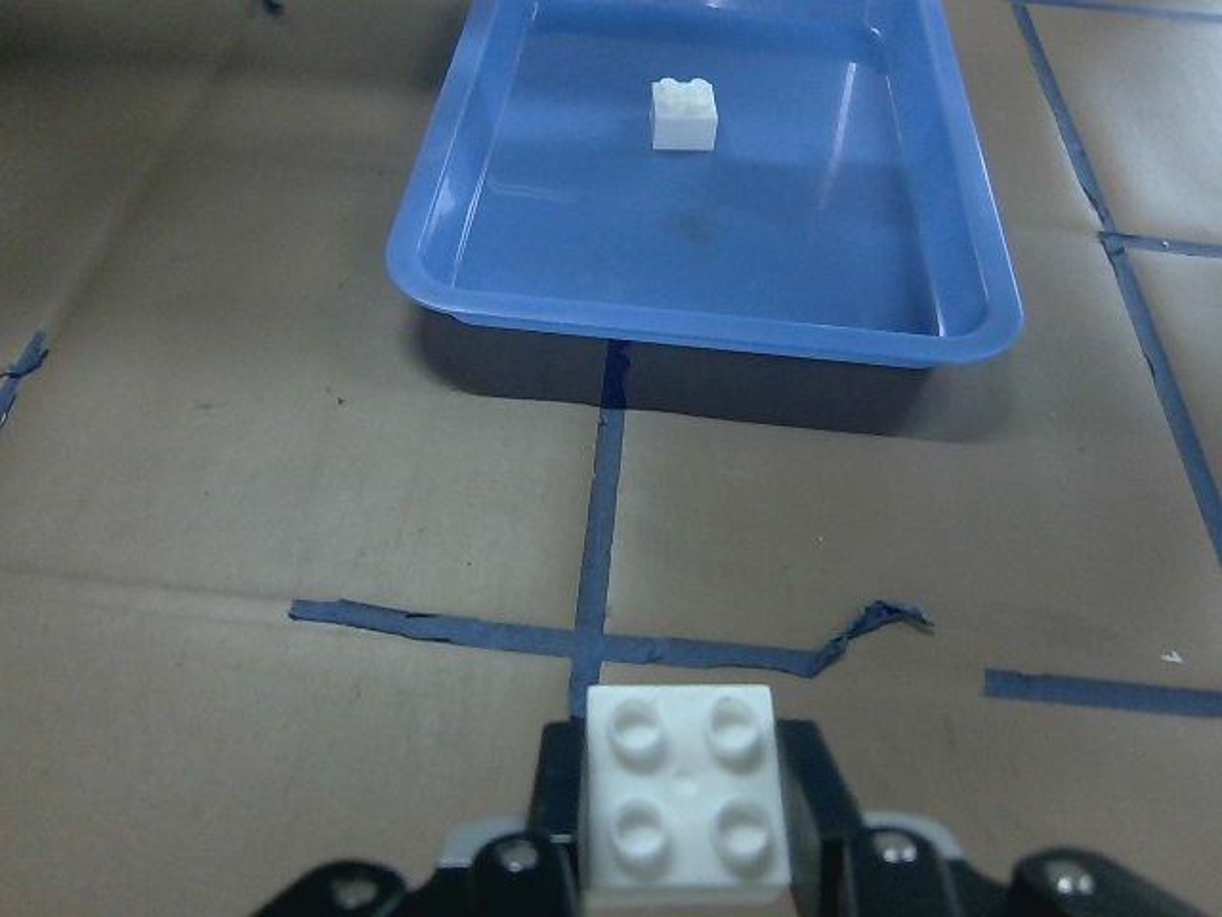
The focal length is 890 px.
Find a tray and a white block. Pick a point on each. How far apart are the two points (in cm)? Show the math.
Tray: at (833, 234), depth ≈ 43.3 cm
White block: at (684, 106), depth ≈ 45.4 cm
Offset across the image ≈ 10.0 cm
Depth offset = 45.4 − 43.3 = 2.1 cm
Total distance = √(offset across the image² + depth offset²) = √(10.0² + 2.1²) = 10.2 cm
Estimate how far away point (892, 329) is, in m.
0.395
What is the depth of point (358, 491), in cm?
33.0
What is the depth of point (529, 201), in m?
0.436
